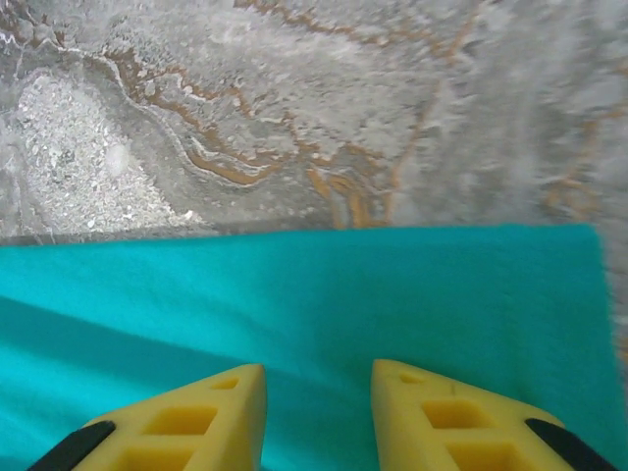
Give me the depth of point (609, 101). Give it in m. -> Around 0.083m.
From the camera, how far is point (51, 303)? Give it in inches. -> Around 5.8in.
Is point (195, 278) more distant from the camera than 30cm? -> No.
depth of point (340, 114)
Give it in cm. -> Around 10.7cm.
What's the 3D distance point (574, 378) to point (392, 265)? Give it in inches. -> Around 1.9in.
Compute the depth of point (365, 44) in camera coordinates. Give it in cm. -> Around 10.4cm.
